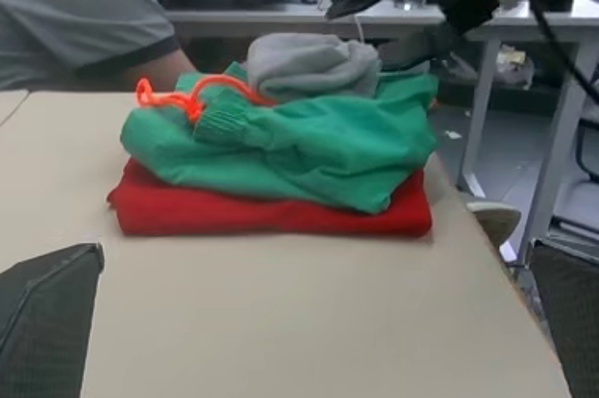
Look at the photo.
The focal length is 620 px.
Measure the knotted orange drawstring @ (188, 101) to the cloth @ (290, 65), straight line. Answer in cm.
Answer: 8.2cm.
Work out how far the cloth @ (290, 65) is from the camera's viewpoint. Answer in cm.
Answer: 46.7cm.
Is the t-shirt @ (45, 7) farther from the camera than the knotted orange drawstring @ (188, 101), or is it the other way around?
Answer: The t-shirt.
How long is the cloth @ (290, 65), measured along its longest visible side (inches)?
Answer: 4.1in.
